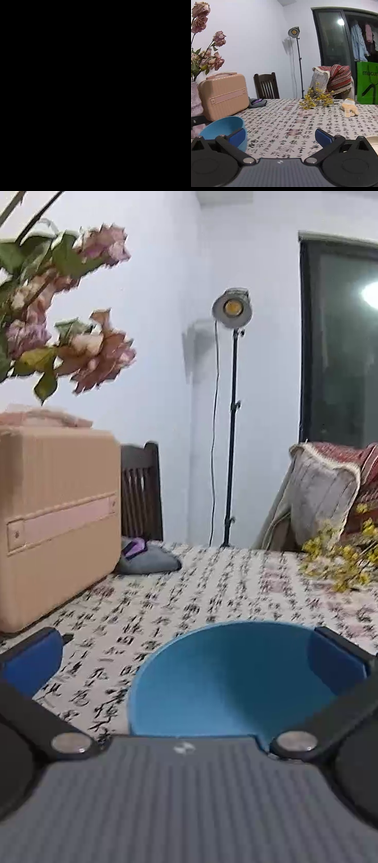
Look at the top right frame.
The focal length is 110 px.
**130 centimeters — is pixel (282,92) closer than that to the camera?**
No

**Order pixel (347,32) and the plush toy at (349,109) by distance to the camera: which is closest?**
plush toy at (349,109)

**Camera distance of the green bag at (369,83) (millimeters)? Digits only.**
529

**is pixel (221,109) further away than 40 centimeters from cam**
Yes

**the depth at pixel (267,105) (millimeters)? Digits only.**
748

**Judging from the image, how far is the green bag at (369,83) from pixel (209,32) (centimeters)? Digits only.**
118.9

